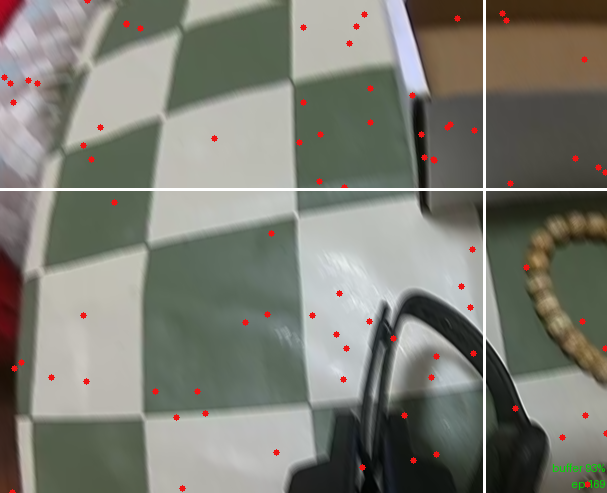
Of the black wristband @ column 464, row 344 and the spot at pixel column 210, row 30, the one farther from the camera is the spot at pixel column 210, row 30.
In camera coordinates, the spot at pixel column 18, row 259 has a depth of 320 millimetres.
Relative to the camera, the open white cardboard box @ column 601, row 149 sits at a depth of 132 millimetres.
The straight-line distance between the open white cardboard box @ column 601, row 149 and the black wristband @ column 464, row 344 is 85 millimetres.
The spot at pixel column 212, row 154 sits 218 millimetres from the camera.
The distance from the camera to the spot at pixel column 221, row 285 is 189 millimetres.
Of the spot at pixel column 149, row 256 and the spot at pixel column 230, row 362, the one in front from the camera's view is the spot at pixel column 230, row 362.
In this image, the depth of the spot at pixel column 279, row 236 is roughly 190 millimetres.
